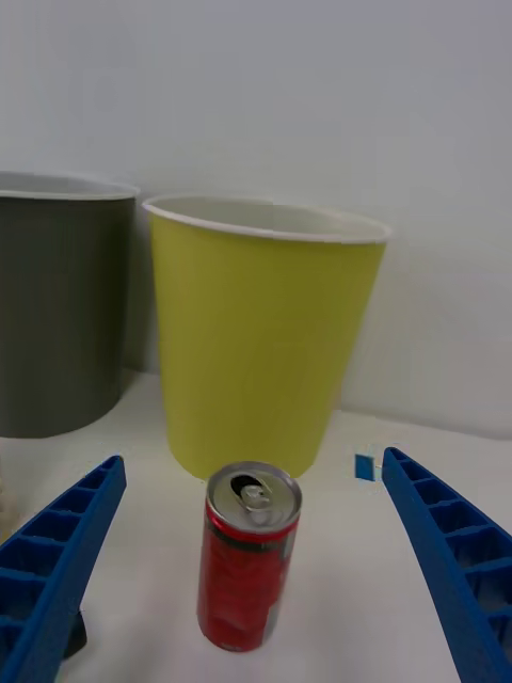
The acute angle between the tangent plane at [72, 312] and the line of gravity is 7 degrees.
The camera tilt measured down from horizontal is 23 degrees.
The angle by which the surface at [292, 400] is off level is 86 degrees.
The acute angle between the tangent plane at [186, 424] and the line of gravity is 4 degrees.
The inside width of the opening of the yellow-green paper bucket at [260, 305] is 7 inches.
